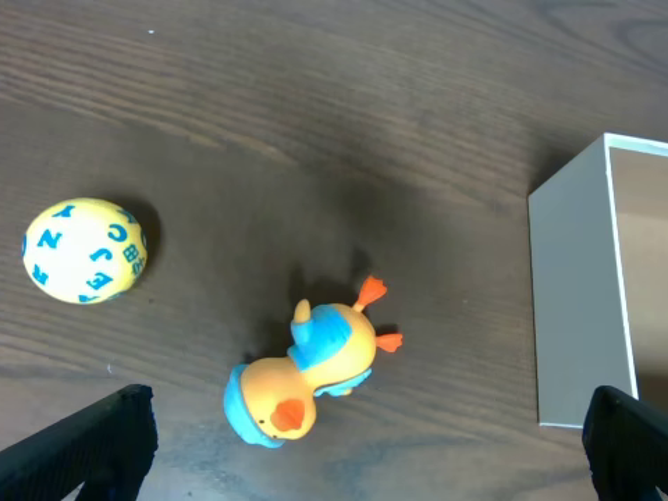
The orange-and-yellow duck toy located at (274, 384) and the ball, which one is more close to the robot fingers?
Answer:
The orange-and-yellow duck toy.
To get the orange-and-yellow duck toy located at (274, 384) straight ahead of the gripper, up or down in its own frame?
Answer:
Down.
